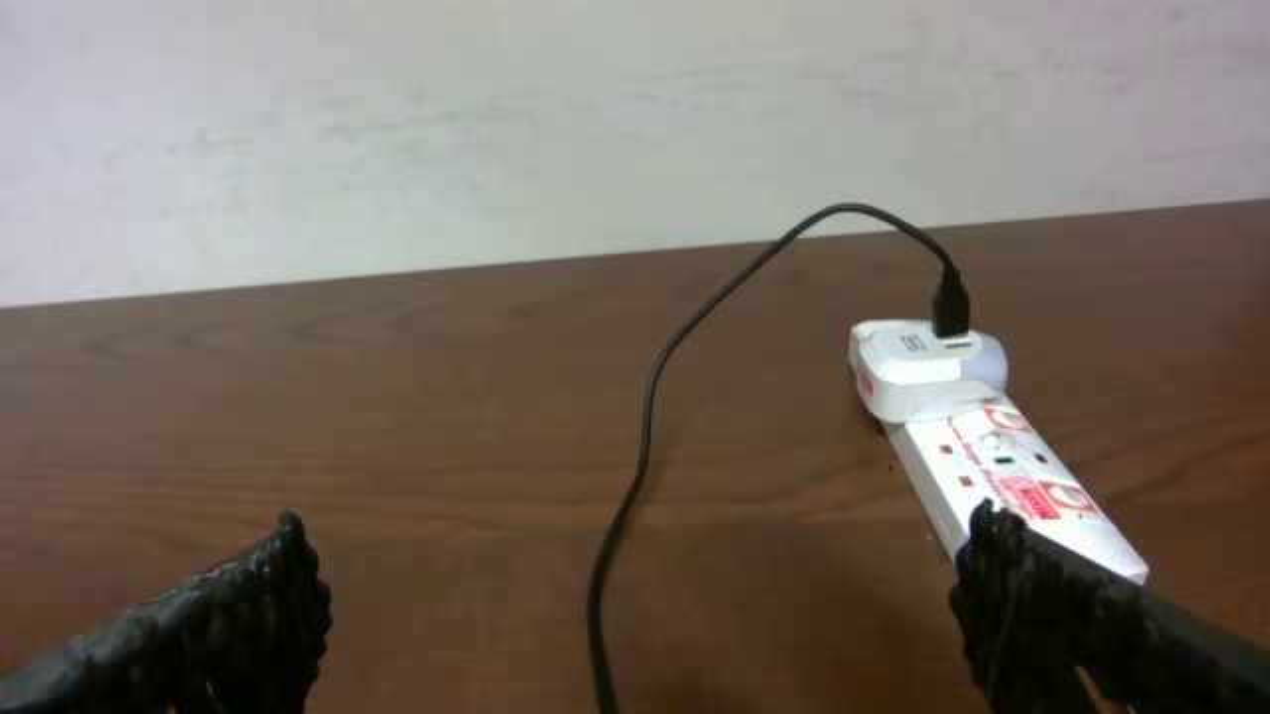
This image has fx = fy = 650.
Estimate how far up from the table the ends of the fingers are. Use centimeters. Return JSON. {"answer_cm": 16.7}
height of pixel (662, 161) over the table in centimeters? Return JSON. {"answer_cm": 8.1}
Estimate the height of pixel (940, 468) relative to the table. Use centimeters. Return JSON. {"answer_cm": 2.4}
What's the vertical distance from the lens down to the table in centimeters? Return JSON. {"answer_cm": 24.7}
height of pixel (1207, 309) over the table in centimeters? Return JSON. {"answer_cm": 0.0}
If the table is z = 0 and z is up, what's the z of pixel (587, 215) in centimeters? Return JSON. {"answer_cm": 3.9}
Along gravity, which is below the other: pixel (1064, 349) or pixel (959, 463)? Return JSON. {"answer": "pixel (1064, 349)"}
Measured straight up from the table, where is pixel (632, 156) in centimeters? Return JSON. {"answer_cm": 8.8}
